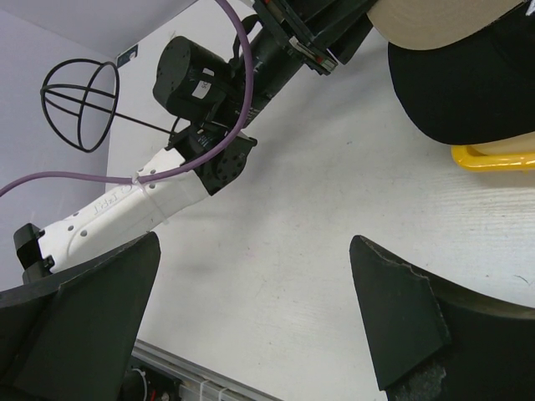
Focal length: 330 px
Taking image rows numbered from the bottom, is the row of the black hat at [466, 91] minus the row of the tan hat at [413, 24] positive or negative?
negative

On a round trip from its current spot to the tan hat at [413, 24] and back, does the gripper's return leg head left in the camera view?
yes

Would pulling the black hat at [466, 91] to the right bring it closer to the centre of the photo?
no

